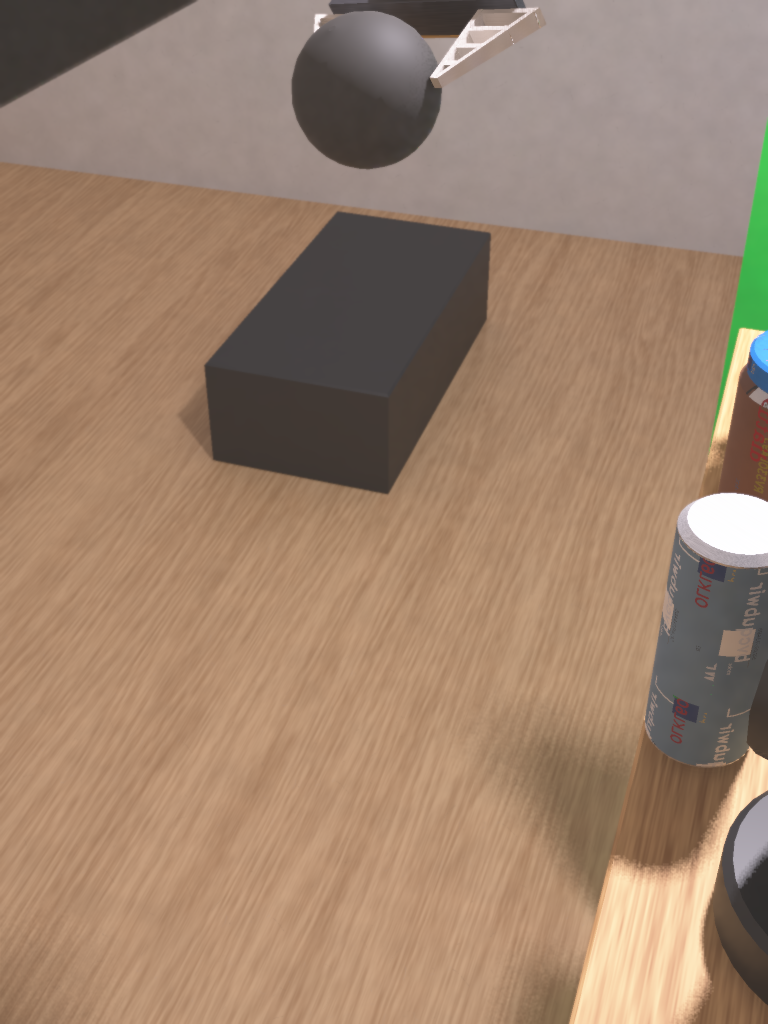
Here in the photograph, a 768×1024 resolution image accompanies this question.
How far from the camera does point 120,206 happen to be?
3.415 metres

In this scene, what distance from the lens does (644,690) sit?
200.6 centimetres

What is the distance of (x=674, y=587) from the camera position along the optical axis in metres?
0.606

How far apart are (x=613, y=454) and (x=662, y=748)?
1.892 m

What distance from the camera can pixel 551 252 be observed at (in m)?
3.199

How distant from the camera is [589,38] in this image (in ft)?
9.817

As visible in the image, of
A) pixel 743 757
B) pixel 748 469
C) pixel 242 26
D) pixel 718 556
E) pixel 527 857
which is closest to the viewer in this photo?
pixel 718 556

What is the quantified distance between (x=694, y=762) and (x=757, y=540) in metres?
0.128

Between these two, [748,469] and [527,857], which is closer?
[748,469]

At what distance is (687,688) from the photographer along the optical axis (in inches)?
24.56

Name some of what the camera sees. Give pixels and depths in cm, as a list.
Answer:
- ball [365,90]: 62.0 cm

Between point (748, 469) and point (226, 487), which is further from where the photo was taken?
point (226, 487)

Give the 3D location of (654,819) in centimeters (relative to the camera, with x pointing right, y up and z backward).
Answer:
(12.8, -14.5, -62.9)

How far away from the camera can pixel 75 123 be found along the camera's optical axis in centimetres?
351.3

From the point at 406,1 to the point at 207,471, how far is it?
6.026ft

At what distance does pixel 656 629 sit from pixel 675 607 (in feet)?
5.061

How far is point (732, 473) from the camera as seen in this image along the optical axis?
745 millimetres

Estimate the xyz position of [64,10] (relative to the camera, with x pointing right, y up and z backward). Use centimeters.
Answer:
(-3.5, 5.6, -14.7)
